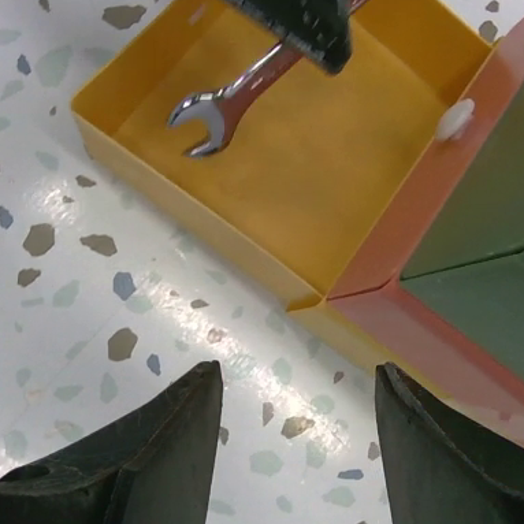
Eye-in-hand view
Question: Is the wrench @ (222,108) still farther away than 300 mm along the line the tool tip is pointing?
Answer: No.

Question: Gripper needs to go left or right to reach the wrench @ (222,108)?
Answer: left

